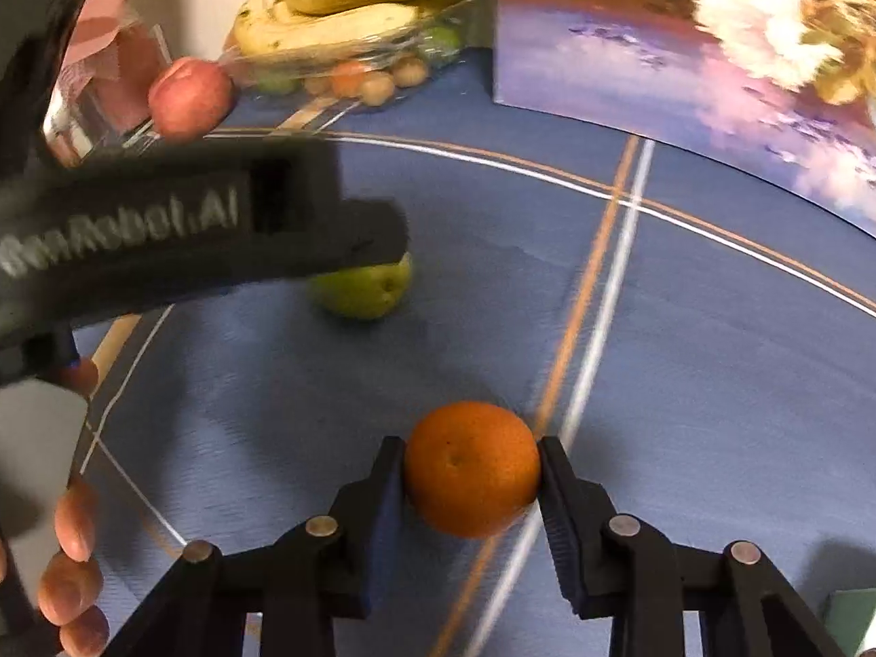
Could a parallel gripper set to 8 cm close around the brownish round fruit at (470, 455)? Write 1 for yes and 0 for no.
1
camera to the brownish round fruit at (470, 455) distance pls
Round it.
It's about 10 cm away.
